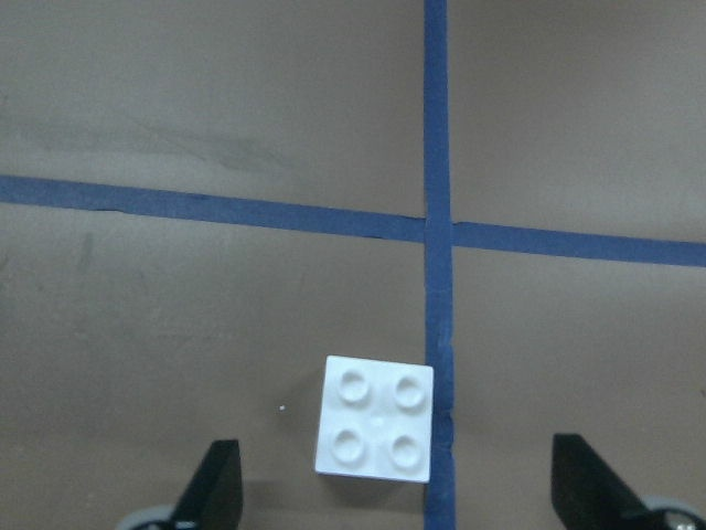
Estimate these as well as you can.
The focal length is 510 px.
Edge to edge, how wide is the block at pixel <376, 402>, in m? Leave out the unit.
0.032
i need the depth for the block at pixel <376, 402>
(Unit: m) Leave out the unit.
0.147
